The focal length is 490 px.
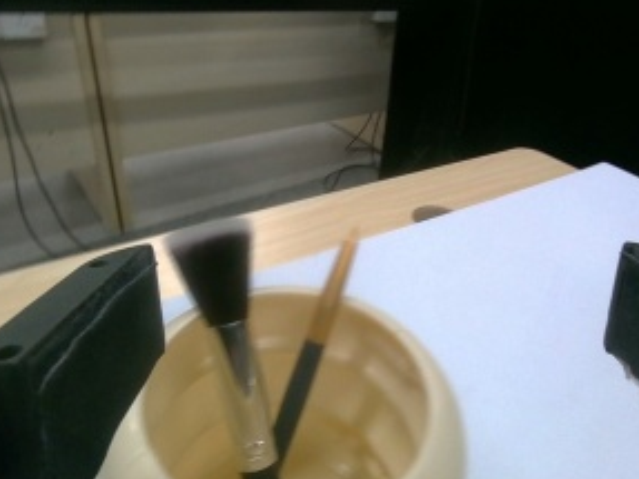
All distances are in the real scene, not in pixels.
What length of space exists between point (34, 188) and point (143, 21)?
51.7 centimetres

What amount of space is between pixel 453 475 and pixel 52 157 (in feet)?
4.45

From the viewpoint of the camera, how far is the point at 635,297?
0.268 ft

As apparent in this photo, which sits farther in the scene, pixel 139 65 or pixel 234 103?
pixel 234 103

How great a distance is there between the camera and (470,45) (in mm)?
1336

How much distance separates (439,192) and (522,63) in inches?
34.95

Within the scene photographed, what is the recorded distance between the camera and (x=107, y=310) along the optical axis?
2.94 inches

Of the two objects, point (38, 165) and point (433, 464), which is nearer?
point (433, 464)

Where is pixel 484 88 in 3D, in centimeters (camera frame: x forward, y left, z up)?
(133.7, -46.4, 42.7)

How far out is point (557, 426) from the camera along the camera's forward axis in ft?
0.81

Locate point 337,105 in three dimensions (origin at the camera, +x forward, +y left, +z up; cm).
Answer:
(175.2, -6.6, 48.7)

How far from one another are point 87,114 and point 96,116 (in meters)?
0.02

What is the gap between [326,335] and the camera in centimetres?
16.1

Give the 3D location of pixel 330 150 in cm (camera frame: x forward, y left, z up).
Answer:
(202.0, -4.8, 37.4)

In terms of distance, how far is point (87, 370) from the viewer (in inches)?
2.73

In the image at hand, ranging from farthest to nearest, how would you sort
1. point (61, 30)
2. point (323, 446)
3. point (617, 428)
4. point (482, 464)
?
point (61, 30) > point (617, 428) > point (482, 464) > point (323, 446)

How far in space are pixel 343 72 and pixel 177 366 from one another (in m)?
1.67

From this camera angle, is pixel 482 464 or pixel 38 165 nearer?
pixel 482 464

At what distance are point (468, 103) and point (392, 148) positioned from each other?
0.846 feet

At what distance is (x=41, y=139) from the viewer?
1217mm

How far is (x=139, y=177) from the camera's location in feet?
5.01

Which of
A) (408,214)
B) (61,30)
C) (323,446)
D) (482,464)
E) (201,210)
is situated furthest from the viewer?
(201,210)

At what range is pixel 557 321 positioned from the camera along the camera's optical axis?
312mm
